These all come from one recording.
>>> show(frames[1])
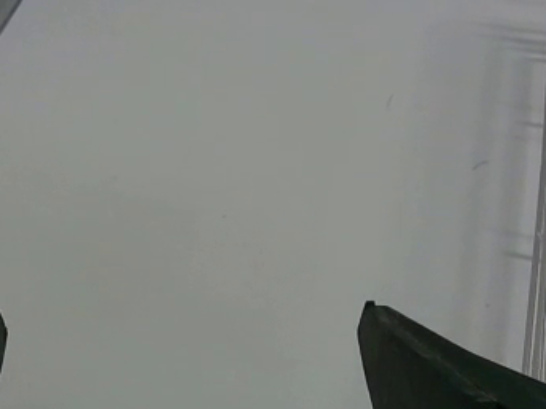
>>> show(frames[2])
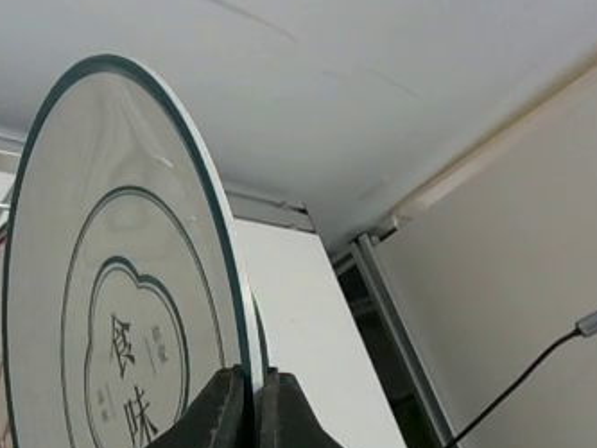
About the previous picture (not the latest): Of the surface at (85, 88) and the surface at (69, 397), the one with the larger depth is the surface at (85, 88).
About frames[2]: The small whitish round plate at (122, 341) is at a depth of eighteen centimetres.
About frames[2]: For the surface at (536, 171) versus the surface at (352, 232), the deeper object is the surface at (352, 232).
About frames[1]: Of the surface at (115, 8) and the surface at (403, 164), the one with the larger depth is the surface at (115, 8).
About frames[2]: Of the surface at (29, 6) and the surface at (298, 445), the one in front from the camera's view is the surface at (298, 445).
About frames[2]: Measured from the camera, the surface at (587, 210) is eighty centimetres away.
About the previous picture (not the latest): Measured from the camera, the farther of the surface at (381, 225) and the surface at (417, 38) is the surface at (417, 38).
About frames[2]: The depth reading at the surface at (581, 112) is eighty-two centimetres.
